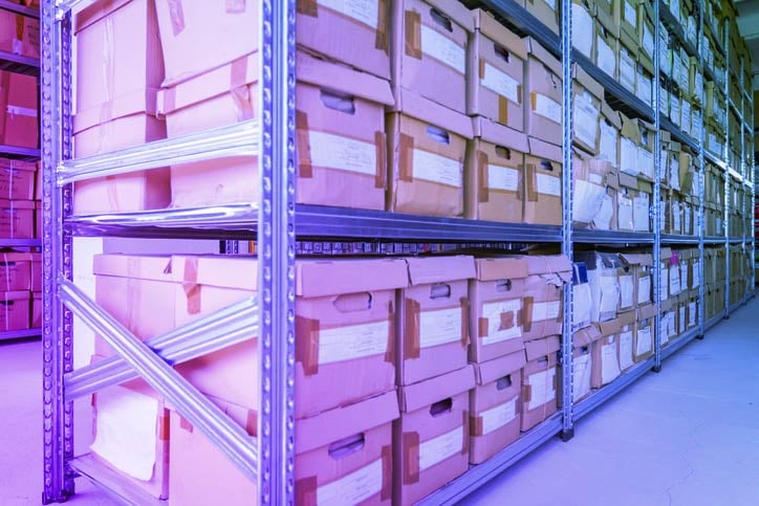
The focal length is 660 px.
How wide should I open the fingers to get around the cardboard box located at (340, 136) in m? Just the number. 0.29
The pink tinted box located at (344, 330) from the tan cardboard box located at (495, 173), distance in m? Just the number. 0.72
Camera distance of the box lid located at (348, 276) in m? Just the number. 1.25
